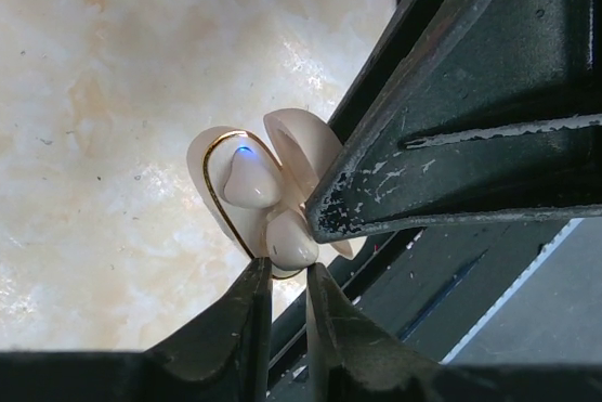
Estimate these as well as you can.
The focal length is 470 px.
### how far to the small cream rounded charging case at x=253, y=183 from the fingertips
3.3 cm

